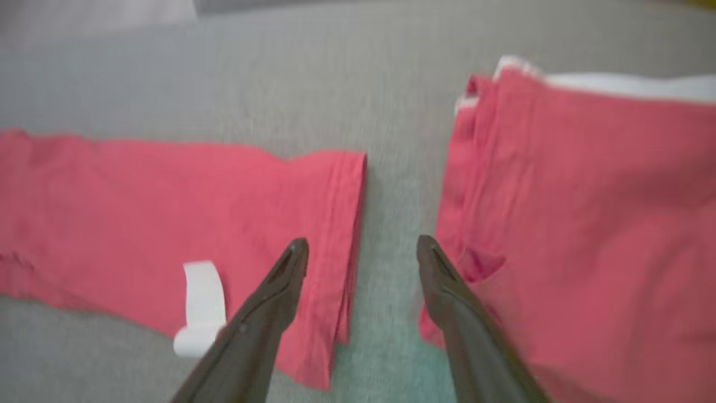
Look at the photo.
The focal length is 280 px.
what depth is the spot at x=119, y=281 at
I need it in cm. Round it.
Answer: Roughly 18 cm.
Let me know the depth of the spot at x=324, y=324. I need it in cm. Round it.
Answer: Roughly 15 cm.
I'm trying to tell which is farther from the camera, the spot at x=64, y=301 or the spot at x=481, y=39.
Answer: The spot at x=481, y=39.
